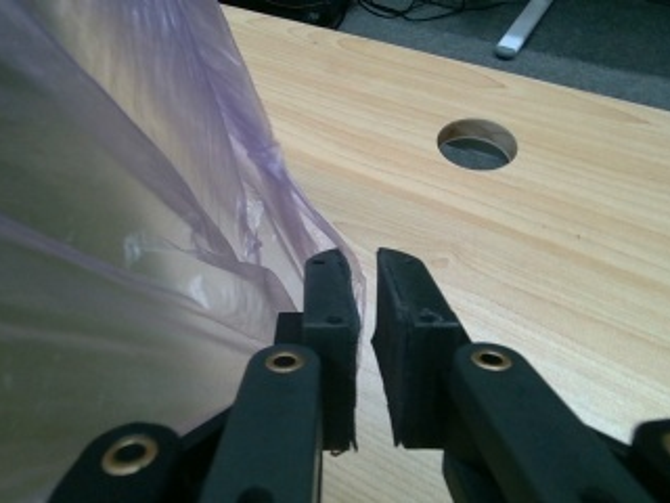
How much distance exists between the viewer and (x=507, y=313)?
0.723 feet

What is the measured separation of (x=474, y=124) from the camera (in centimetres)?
30.5

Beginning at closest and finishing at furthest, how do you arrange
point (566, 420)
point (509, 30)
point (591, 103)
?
1. point (566, 420)
2. point (591, 103)
3. point (509, 30)

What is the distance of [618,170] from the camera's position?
0.898 ft

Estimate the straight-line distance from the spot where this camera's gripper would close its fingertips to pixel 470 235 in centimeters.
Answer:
15.3

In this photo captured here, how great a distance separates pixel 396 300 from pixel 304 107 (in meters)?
0.263

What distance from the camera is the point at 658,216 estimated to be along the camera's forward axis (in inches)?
9.92

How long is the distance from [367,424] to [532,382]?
0.454 feet

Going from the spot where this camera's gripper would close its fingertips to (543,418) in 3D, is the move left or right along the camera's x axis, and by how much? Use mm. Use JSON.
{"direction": "right", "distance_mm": 21}

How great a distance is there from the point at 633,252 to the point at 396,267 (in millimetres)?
200

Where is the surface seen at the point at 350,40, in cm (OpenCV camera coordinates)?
(1.2, -17.3, 37.3)

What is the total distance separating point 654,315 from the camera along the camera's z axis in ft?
0.712

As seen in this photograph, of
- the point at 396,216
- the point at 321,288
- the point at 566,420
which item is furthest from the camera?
the point at 396,216

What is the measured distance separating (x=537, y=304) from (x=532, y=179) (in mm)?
87

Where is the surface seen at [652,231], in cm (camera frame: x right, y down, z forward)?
(16.9, -1.1, 24.6)

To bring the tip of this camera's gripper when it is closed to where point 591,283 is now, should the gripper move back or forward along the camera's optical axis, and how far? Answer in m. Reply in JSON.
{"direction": "forward", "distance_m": 0.116}

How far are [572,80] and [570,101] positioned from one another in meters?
1.281

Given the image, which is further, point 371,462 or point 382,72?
point 382,72

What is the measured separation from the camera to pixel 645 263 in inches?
9.24

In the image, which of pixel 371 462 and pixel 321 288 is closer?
pixel 321 288

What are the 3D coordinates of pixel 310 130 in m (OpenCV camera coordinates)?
(-0.017, -0.081, 0.306)

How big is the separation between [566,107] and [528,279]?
0.489ft

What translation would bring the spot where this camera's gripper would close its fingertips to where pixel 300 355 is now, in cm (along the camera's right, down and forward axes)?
(-1.1, 0.7, -4.2)

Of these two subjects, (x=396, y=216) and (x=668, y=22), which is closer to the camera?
(x=396, y=216)

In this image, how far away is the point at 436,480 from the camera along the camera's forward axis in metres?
0.178

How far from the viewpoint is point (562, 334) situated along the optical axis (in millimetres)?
213

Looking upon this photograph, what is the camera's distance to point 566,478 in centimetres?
4.9
